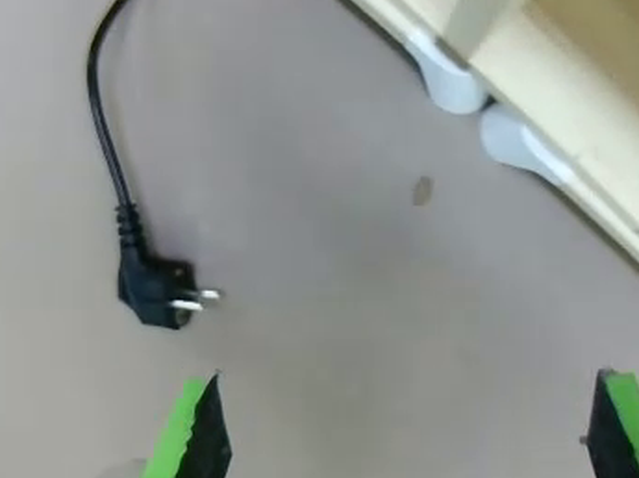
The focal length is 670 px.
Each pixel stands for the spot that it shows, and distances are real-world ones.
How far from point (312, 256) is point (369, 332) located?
0.05 m

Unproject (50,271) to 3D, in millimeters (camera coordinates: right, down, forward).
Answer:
(-156, 20, 370)

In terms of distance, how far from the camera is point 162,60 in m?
0.37

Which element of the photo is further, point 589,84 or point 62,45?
point 62,45

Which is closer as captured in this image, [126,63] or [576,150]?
[576,150]

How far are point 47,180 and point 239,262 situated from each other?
4.89 inches

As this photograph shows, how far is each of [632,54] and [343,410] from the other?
239mm

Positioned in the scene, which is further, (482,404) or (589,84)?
(482,404)

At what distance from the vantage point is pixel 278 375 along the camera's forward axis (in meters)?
0.36

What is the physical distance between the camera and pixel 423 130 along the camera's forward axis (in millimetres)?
360

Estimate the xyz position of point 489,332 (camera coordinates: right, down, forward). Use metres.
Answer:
(0.093, 0.052, 0.359)

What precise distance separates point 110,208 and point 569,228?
10.15 inches

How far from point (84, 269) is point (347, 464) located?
0.18 m

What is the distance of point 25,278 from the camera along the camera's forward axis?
371mm

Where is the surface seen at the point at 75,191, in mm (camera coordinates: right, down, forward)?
(-141, -26, 369)

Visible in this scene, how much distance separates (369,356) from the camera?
0.36 m

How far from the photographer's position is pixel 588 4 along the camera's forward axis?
287 mm

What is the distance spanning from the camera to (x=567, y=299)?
35.7 cm

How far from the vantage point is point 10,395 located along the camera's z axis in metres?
0.37

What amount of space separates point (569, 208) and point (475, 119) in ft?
0.24

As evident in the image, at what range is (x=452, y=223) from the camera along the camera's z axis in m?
0.36
